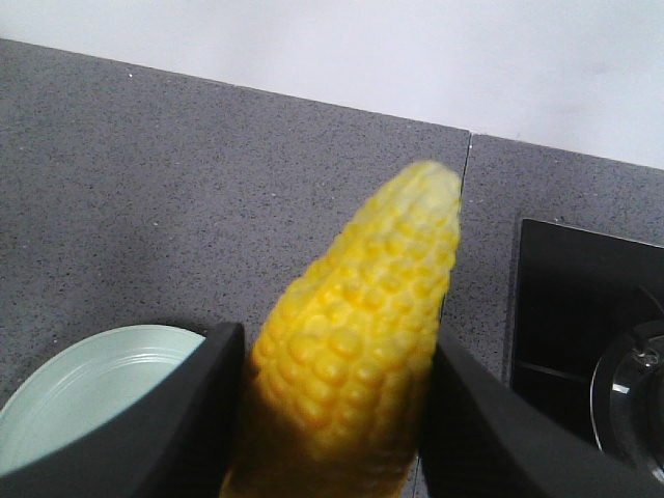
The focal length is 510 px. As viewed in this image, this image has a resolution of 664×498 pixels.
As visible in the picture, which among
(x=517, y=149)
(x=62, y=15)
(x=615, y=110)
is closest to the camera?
(x=615, y=110)

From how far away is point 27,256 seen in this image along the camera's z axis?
0.472 metres

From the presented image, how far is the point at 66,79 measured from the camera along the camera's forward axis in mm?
612

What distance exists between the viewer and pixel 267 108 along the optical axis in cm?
58.5

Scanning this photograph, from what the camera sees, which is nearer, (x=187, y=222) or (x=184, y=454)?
(x=184, y=454)

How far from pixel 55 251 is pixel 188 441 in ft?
1.534

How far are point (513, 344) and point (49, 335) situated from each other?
1.261ft

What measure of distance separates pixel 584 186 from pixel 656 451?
0.261 meters

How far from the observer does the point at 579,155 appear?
54.9 centimetres

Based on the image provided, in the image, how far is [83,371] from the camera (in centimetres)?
39.8

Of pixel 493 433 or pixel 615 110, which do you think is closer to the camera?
pixel 493 433

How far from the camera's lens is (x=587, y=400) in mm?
404

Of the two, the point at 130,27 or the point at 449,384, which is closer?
the point at 449,384

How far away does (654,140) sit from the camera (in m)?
0.513

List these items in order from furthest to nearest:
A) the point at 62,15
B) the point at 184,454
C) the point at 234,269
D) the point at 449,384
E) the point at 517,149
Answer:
the point at 62,15 > the point at 517,149 > the point at 234,269 > the point at 449,384 > the point at 184,454

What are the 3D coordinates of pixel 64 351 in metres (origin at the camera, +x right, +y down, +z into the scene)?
(-0.202, 0.089, 0.395)

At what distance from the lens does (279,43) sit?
543 mm

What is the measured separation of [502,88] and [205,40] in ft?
1.047

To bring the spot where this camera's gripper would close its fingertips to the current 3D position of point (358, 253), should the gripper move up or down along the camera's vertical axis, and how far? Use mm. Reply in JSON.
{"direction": "up", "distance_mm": 26}

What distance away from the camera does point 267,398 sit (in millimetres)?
99

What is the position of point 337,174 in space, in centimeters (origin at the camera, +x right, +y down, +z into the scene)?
(0.7, -6.1, 53.2)

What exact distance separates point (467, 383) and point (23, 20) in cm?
72.0

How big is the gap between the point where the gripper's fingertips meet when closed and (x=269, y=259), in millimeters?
357

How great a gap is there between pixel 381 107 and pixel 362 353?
0.507 meters

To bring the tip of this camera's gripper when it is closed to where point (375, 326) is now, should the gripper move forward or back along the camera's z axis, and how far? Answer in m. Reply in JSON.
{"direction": "back", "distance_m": 0.021}

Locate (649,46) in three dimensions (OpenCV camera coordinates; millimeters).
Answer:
(270, -159, 438)

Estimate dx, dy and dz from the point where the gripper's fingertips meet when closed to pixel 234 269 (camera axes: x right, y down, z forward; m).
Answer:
(-0.087, 0.002, 0.346)
